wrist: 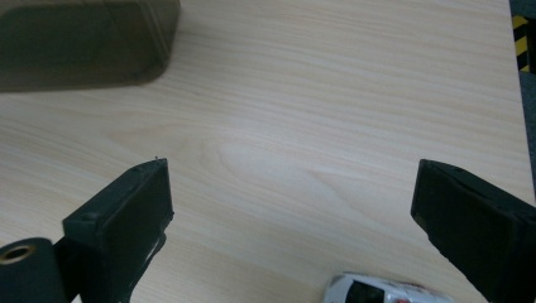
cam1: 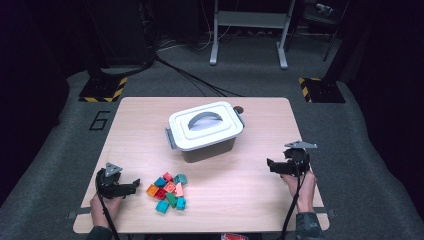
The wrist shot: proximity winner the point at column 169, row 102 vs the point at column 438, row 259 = point at column 438, row 259
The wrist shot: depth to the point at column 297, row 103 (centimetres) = 22.2
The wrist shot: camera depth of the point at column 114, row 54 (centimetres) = 23.9
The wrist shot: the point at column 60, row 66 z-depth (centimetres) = 24.6
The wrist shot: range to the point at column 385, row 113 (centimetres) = 21.5
